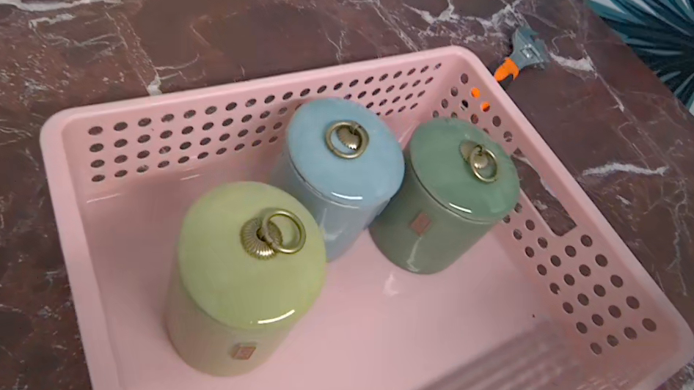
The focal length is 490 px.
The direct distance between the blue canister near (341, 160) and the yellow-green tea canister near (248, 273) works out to 9cm.
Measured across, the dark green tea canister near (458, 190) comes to 7cm.
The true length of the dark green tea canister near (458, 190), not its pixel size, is 11cm.
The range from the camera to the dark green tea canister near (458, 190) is 32cm.
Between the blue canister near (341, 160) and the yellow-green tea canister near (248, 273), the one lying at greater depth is the blue canister.
